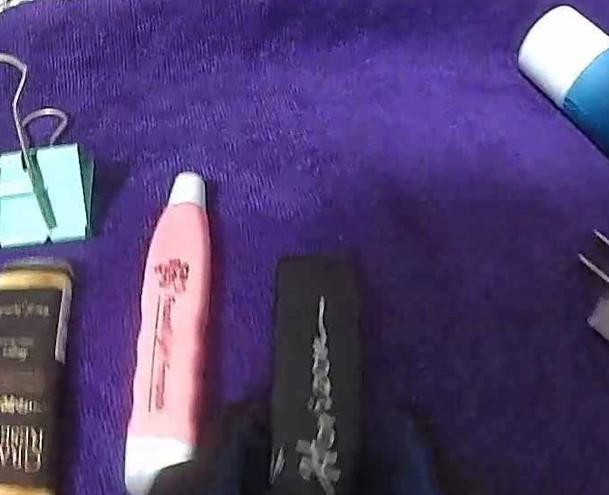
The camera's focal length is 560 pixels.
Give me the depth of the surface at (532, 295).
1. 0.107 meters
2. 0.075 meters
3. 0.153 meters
3
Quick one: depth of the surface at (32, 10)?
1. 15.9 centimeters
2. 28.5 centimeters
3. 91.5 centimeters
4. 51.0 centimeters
1
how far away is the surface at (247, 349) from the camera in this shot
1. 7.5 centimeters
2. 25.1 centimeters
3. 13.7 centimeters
3
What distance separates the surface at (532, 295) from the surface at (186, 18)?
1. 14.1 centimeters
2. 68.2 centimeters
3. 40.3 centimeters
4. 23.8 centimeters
1
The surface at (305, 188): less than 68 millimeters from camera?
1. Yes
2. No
2
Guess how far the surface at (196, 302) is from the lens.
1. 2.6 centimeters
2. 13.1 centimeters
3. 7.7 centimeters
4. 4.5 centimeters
2
